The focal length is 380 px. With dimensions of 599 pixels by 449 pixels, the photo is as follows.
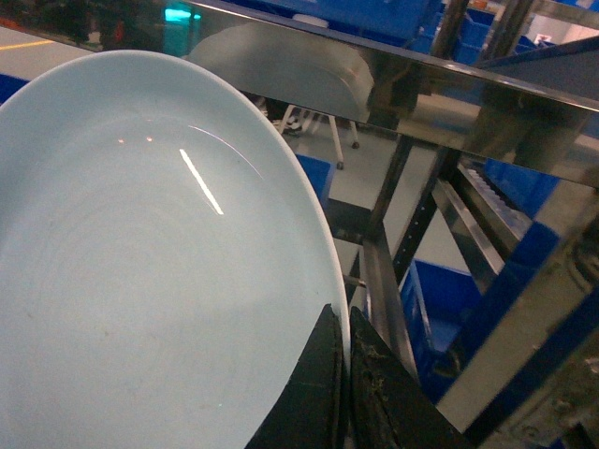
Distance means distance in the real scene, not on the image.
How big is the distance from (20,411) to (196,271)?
0.271ft

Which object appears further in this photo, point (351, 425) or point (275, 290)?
point (275, 290)

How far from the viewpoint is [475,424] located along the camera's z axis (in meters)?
0.364

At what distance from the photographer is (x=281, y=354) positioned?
11.1 cm

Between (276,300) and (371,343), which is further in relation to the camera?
(276,300)

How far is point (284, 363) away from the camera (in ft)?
0.361

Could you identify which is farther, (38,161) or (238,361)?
(38,161)

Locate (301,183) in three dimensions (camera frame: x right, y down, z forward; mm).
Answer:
(-1, -12, 94)

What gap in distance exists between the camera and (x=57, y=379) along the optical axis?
13.3 centimetres

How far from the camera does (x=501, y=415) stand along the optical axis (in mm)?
352

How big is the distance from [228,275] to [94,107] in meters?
0.079

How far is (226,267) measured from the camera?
12.1cm

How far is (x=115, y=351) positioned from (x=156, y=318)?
20mm

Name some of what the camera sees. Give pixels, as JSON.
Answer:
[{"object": "blue tray", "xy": [442, 309]}, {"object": "steel rail", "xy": [393, 84]}]

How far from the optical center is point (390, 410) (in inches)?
2.59

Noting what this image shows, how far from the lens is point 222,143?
0.122 m

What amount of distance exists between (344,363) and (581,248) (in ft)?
0.710

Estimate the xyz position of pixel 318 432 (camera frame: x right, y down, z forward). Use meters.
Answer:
(0.002, 0.033, 0.061)
